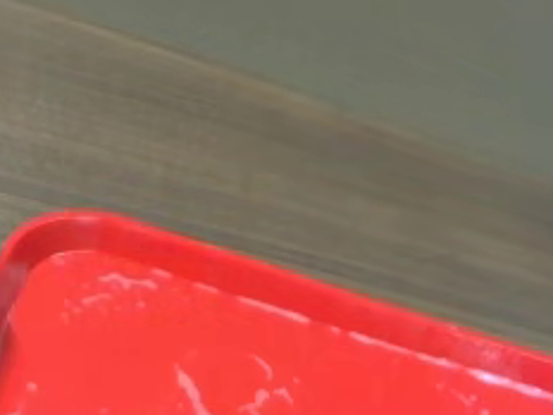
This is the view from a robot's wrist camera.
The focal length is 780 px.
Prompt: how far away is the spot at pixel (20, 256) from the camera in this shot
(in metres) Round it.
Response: 0.34 metres

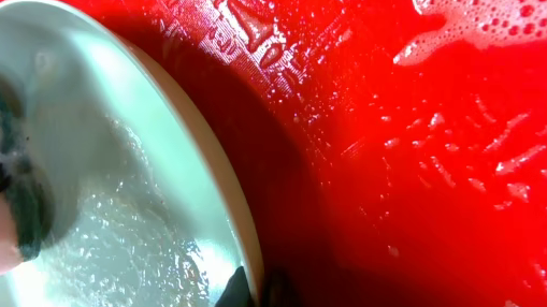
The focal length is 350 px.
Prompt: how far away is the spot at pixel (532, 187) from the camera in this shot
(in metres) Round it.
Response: 0.07 metres

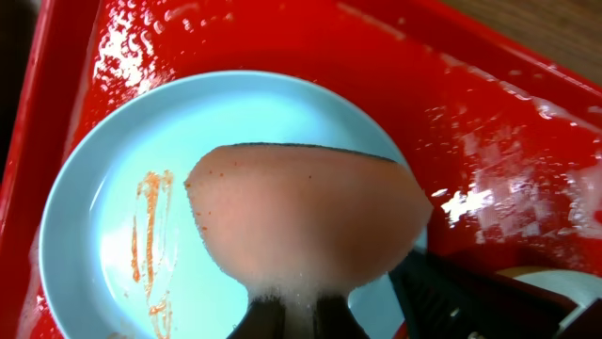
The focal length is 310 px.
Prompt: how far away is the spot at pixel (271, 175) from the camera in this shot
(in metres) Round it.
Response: 0.08 metres

